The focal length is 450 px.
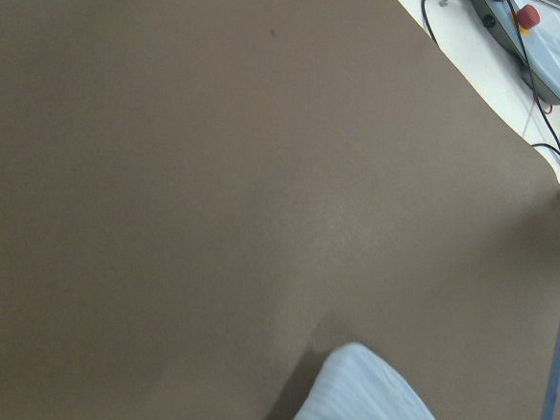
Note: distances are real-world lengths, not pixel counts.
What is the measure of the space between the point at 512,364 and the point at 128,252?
0.771ft

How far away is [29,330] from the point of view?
0.509ft

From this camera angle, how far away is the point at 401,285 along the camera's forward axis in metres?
0.244

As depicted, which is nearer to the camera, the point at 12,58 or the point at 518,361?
the point at 12,58

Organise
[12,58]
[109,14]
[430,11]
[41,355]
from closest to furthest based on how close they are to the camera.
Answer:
[41,355] → [12,58] → [109,14] → [430,11]

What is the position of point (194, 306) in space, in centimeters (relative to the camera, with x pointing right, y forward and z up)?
(-3.5, 18.5, -4.0)

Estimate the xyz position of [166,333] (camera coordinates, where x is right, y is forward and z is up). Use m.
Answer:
(-0.045, 0.177, -0.049)

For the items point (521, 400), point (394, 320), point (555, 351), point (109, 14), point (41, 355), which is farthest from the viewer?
point (555, 351)

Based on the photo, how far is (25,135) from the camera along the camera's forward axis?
173 millimetres

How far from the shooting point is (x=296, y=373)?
0.198 m

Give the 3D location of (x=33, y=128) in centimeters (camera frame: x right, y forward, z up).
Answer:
(-9.6, 17.5, 3.2)

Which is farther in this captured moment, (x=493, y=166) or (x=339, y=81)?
(x=493, y=166)

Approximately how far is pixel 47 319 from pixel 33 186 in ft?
0.164

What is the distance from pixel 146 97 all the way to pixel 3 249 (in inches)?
3.42

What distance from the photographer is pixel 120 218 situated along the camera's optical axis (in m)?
0.181

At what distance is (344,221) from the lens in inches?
9.37

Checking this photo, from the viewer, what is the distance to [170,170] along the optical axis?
0.198m

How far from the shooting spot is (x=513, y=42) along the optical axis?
1.858 ft

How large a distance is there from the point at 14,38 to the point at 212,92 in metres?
0.084

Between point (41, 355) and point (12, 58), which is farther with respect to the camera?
point (12, 58)

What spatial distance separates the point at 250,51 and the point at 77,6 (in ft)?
0.277

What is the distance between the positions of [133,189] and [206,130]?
4.7 cm

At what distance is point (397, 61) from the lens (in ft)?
0.987
